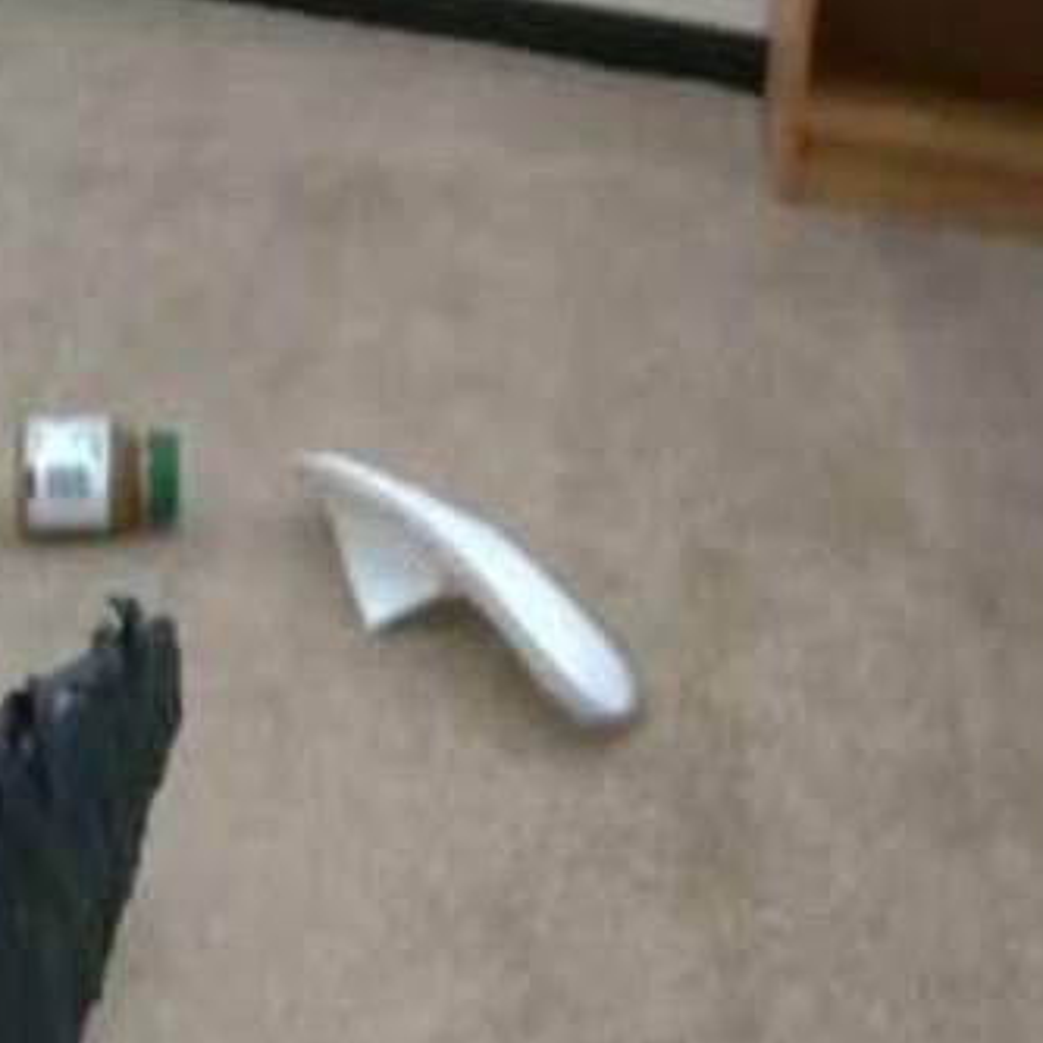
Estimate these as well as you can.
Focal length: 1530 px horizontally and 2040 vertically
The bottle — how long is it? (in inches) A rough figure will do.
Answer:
4 in
